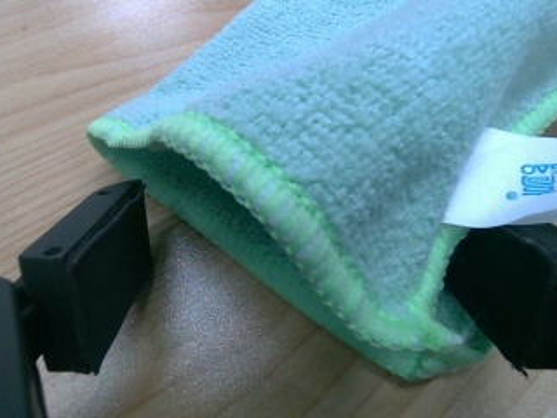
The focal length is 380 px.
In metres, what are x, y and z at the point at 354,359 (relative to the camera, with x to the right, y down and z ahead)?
(0.018, 0.037, 0.093)

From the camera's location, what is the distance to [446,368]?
0.087 metres

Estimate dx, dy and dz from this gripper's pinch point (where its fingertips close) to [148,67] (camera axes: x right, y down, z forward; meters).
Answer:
(-0.047, -0.045, 0.022)

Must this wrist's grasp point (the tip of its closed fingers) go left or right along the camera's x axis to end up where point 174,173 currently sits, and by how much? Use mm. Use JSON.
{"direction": "left", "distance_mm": 27}

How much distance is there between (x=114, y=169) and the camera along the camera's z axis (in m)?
0.111

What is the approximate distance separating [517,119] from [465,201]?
1.24 inches

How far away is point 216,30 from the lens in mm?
139

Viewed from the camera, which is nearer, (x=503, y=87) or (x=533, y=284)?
(x=533, y=284)

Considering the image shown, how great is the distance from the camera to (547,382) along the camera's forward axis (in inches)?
3.64

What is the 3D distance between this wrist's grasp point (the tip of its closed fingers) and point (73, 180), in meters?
0.063

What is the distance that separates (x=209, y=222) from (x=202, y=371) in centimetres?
3.6

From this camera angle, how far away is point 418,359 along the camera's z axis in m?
0.079

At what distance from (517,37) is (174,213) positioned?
0.295 feet

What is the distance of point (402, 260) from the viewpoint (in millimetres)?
76

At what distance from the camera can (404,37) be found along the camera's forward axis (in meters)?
0.078

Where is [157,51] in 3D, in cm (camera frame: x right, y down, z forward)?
(-4.3, -5.6, 13.4)

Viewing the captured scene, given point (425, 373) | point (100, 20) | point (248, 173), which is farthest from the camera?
point (100, 20)

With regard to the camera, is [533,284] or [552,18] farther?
[552,18]

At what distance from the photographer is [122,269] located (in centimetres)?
7.6

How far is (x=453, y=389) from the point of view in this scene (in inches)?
3.54

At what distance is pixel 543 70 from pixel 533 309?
6.4cm

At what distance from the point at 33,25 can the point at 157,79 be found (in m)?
0.056

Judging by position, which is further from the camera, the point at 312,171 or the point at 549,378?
the point at 549,378

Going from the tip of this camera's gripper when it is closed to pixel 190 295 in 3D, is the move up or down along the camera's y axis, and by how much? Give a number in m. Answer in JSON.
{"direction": "down", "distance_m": 0.027}

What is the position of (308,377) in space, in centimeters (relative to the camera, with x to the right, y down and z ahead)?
(0.7, 4.0, 9.1)

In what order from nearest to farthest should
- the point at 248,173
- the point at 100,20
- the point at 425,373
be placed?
the point at 248,173 < the point at 425,373 < the point at 100,20

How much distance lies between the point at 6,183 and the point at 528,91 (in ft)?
0.475
